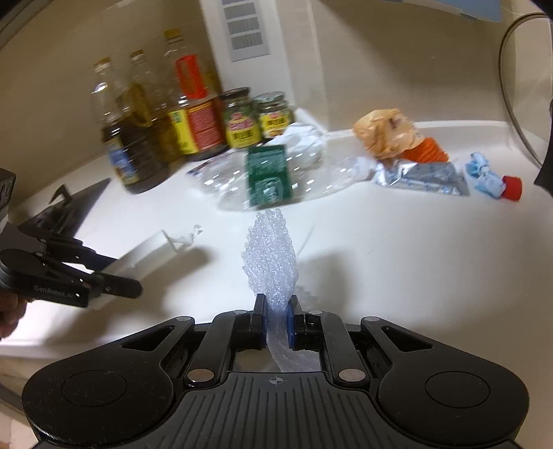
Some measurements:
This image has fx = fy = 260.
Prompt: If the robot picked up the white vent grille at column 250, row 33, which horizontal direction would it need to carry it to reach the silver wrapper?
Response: right

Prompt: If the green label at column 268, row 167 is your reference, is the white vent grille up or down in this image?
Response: up

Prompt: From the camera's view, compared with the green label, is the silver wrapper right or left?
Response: right

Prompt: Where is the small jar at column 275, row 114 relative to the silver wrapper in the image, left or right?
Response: left

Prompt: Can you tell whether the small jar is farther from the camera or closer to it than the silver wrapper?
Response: farther

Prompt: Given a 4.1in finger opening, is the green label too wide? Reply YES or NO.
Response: NO

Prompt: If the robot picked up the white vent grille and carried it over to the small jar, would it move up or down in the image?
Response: down

